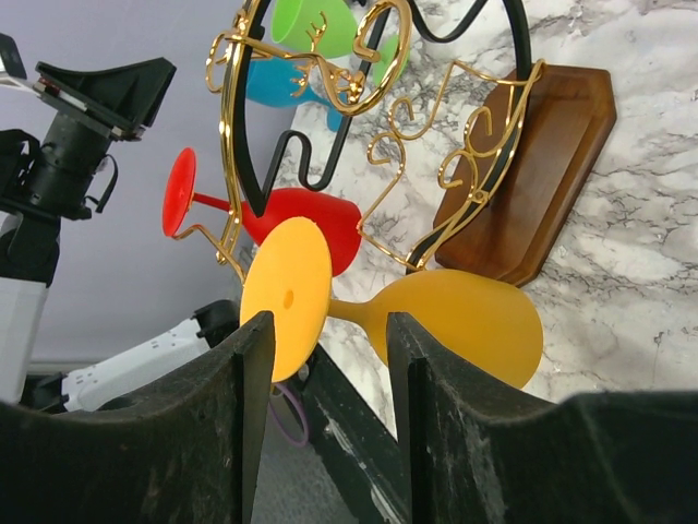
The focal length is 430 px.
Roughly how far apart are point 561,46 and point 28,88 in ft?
1.71

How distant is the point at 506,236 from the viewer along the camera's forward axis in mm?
398

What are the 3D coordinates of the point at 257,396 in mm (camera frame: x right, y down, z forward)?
(-25, 36, 115)

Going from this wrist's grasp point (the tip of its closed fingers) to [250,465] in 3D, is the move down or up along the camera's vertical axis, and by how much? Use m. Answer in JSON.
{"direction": "down", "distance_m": 0.031}

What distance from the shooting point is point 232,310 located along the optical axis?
658 millimetres

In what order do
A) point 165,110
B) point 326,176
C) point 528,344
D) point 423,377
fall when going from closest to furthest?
point 423,377 < point 528,344 < point 326,176 < point 165,110

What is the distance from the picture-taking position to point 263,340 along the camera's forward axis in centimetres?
12.2

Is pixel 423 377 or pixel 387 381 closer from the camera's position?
pixel 423 377

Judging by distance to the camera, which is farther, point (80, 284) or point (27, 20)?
point (80, 284)

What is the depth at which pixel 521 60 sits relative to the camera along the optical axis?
365mm

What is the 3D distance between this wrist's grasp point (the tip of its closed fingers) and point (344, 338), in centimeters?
46.3

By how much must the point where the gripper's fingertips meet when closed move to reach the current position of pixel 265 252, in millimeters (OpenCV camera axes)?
(-37, -24, 70)

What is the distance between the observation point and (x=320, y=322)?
17.0 cm

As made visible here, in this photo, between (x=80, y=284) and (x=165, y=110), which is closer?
(x=165, y=110)

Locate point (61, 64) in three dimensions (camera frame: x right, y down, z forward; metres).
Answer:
(-0.446, -0.307, 0.654)

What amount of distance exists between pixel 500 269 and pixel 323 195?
7.06 inches

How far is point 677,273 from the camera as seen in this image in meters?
0.30

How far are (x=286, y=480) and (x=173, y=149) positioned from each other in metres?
0.61

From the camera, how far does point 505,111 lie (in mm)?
414

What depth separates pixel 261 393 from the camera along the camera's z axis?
11.8 cm

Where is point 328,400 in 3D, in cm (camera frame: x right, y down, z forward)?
(-3.2, 19.4, 61.1)

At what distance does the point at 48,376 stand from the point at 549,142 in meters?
0.68

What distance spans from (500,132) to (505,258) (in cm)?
12.4

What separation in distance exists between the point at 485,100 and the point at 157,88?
34.8 cm

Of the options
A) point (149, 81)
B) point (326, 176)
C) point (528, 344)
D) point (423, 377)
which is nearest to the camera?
point (423, 377)

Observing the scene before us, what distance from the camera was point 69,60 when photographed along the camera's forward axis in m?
0.66

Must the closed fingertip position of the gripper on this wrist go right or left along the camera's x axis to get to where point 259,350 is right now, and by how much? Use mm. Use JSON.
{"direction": "left", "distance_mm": 18}
